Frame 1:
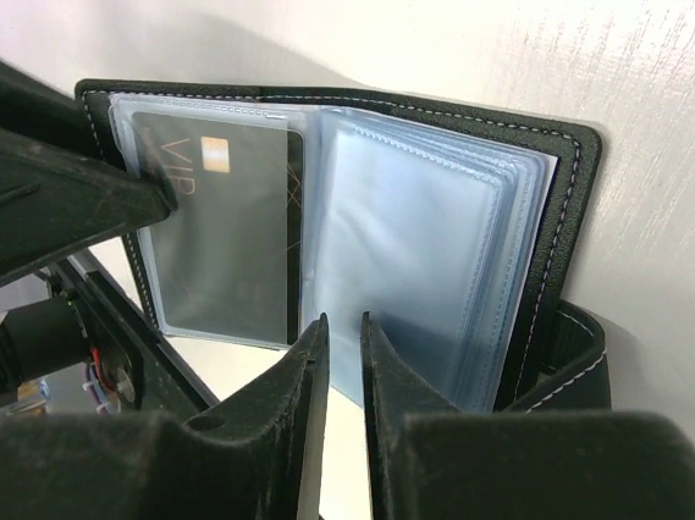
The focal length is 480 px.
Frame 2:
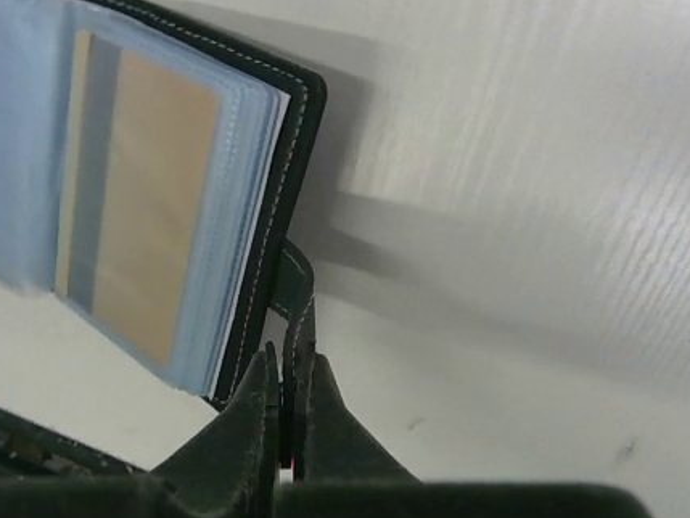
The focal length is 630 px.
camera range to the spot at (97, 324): 8 inches
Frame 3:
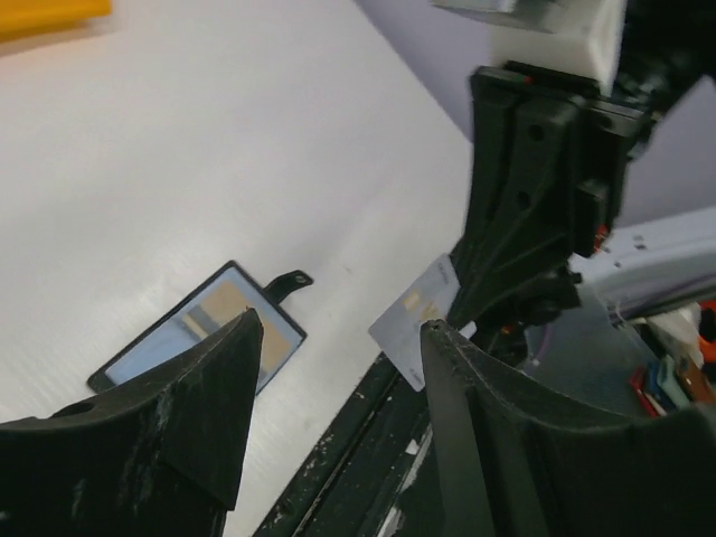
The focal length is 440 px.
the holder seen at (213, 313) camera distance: 15 inches
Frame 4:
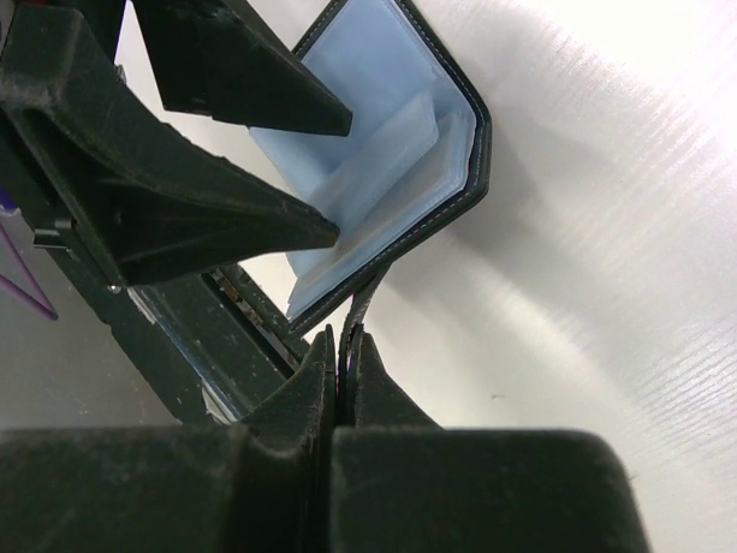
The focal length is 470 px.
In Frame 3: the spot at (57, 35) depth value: 16 inches
